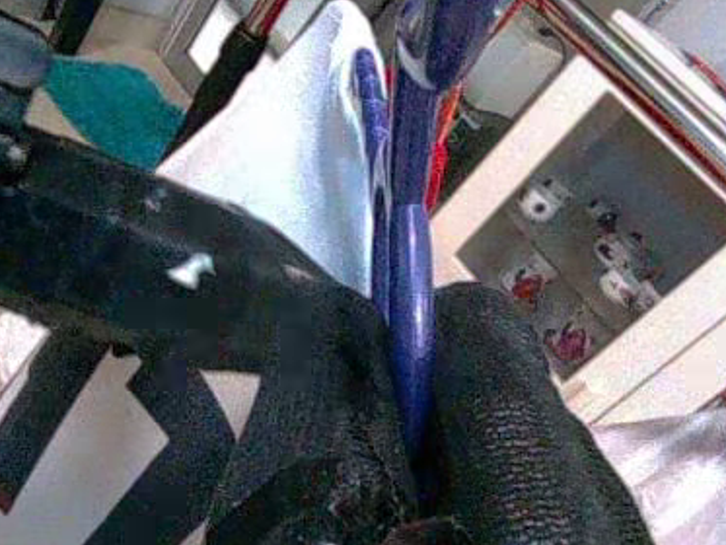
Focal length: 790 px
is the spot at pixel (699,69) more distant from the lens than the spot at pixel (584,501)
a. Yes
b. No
a.
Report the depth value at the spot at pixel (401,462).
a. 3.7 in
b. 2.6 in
b.
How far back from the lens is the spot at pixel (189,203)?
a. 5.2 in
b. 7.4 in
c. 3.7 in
a.
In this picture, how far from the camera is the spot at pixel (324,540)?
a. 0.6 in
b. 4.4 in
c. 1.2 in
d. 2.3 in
d.
